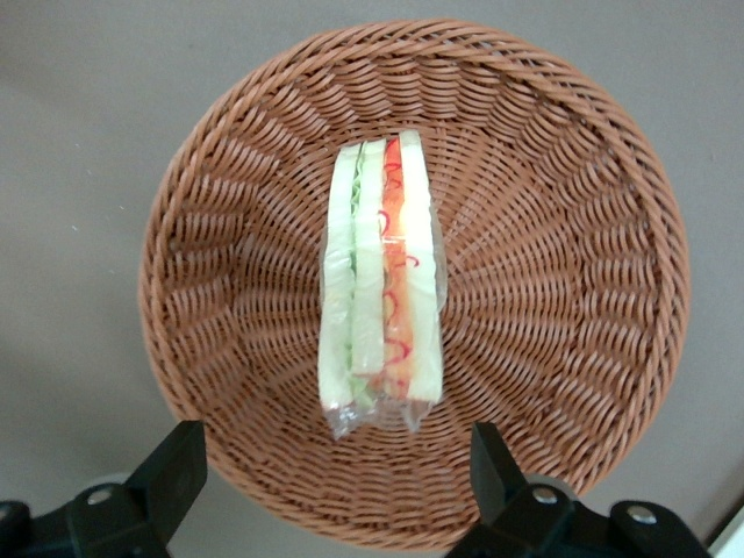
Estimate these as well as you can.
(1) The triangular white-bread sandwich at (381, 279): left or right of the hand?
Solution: Right.
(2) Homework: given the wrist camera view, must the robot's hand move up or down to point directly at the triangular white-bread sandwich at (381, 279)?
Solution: Up.
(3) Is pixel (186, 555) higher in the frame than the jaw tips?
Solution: No.
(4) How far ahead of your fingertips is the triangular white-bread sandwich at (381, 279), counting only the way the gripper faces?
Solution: 3.4cm.
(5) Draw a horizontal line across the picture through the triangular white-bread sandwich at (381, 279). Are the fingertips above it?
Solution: No.
